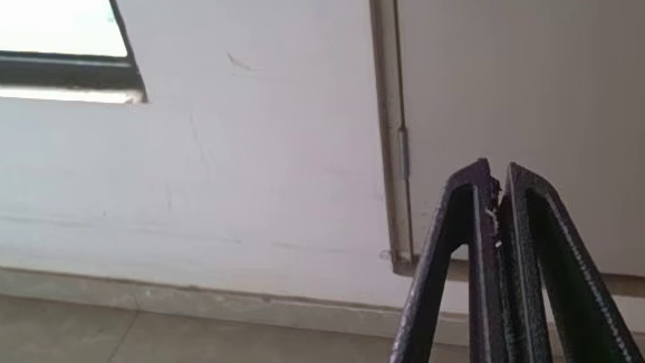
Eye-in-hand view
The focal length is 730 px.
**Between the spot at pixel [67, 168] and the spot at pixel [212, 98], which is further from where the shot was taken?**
the spot at pixel [67, 168]

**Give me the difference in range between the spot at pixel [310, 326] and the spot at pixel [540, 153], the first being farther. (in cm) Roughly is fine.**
38 centimetres

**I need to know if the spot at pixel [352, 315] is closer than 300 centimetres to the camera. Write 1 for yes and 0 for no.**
1

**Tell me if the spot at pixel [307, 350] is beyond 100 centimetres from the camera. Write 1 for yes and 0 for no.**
1

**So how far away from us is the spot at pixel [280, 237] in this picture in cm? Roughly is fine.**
145 centimetres

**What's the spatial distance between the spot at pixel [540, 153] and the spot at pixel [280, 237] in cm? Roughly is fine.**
54 centimetres

